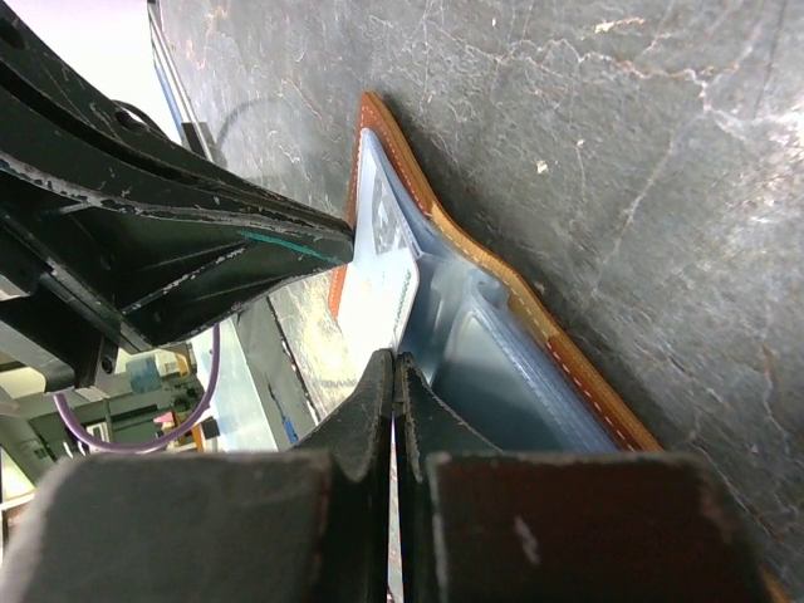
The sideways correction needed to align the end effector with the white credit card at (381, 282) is 0.004 m left.
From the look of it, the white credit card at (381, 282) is 0.159 m from the camera.
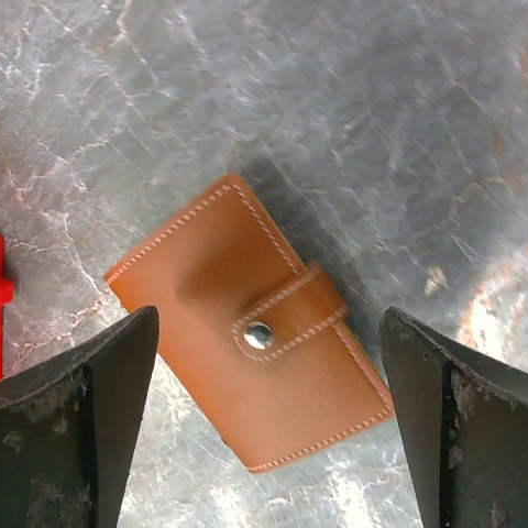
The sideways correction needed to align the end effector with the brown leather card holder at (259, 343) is 0.003 m left.
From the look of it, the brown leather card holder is 0.159 m from the camera.
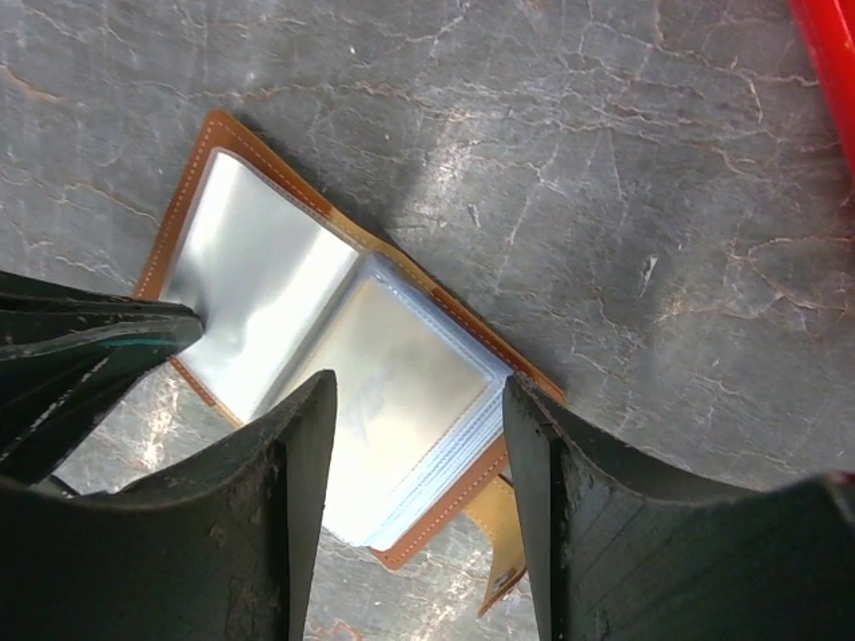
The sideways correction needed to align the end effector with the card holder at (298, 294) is 0.042 m left.
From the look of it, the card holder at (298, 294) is 0.187 m from the camera.
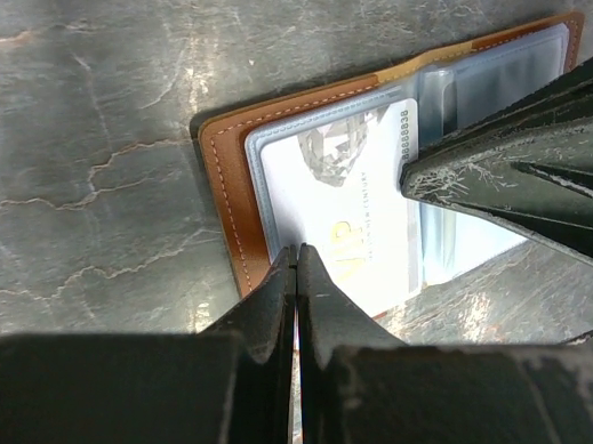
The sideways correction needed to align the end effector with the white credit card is 0.017 m right.
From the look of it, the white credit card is 0.154 m from the camera.
